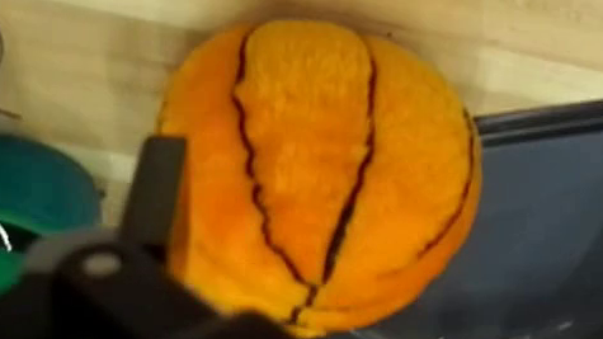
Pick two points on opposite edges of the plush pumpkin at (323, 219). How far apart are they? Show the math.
Actual size ≈ 12.2 cm
Edge pixels: (313, 22), (330, 330)
Size in pixels = sqrt((330 - 313)^2 + (330 - 22)^2) = 308 px
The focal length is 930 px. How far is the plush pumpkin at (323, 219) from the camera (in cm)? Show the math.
Depth = focal length * actual size / size in pixels = 930 * 12.2 / 308 = 36.8 cm
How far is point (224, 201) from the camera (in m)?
0.345
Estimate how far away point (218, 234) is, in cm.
34.8
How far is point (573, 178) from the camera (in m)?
0.448
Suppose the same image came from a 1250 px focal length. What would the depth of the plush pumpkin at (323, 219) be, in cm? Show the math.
Depth = focal length * actual size / size in pixels = 1250 * 12.2 / 308 = 49.5 cm
